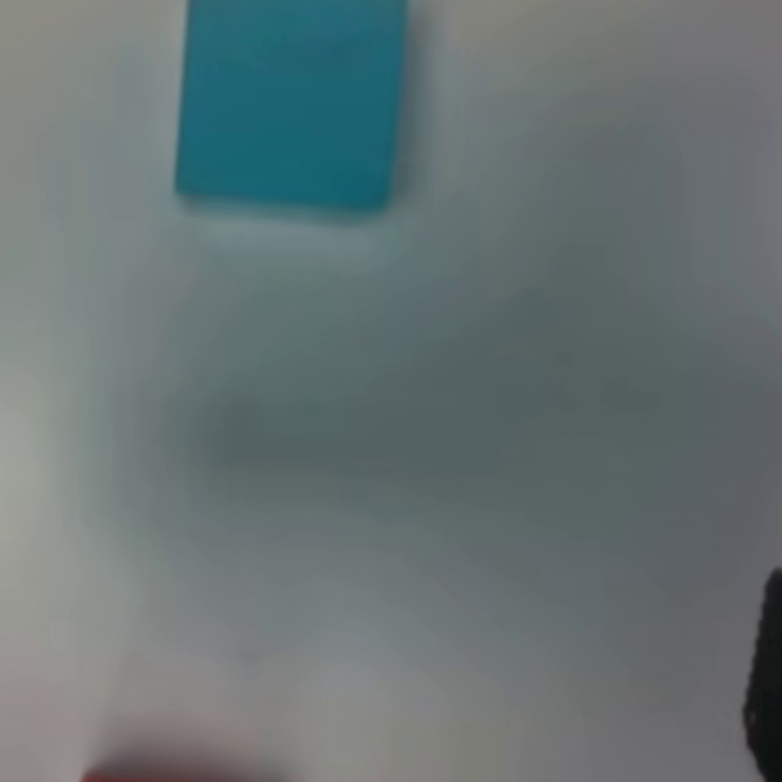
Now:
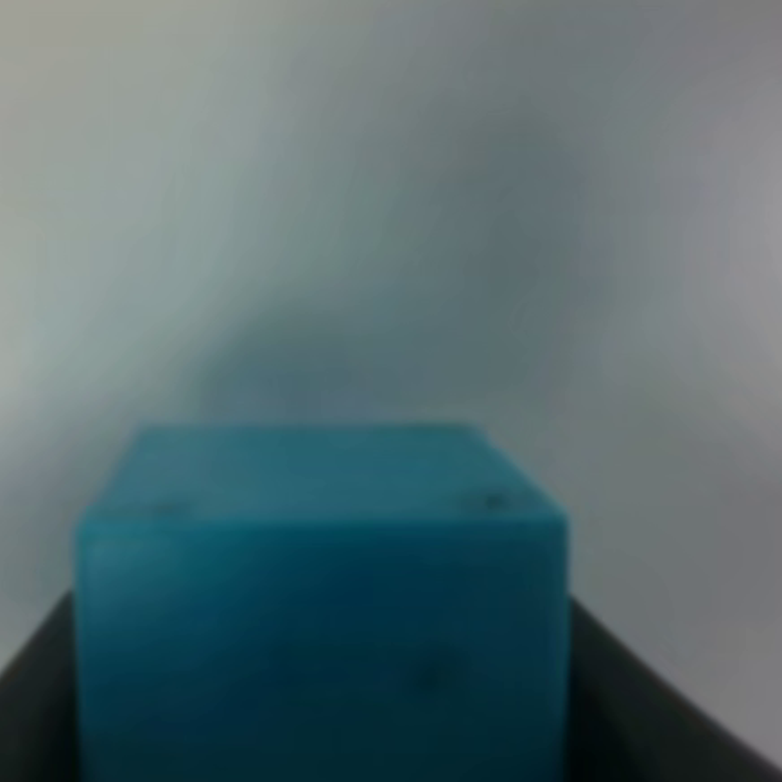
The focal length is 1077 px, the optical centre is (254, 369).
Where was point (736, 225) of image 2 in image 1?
out of view
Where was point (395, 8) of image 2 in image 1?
out of view
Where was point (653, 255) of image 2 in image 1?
out of view
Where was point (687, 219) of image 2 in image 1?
out of view
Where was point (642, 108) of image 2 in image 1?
out of view
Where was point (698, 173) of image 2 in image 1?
out of view
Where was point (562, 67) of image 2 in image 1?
out of view
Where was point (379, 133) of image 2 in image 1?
out of view
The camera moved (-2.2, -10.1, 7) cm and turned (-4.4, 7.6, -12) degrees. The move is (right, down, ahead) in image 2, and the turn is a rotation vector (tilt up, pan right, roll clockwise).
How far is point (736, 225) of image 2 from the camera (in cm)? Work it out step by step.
Same point in image 1: out of view, so can't triangulate
Estimated depth ≈ 15.2 cm
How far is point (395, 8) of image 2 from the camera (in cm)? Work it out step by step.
Same point in image 1: out of view, so can't triangulate
Estimated depth ≈ 14.3 cm
